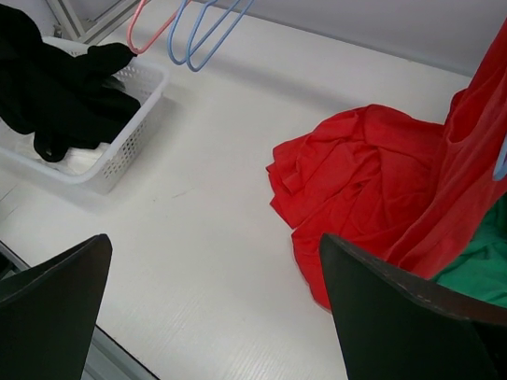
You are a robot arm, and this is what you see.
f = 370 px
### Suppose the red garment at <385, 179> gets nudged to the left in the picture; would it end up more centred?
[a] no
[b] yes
b

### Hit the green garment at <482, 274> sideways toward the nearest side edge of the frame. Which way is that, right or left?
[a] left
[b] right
b

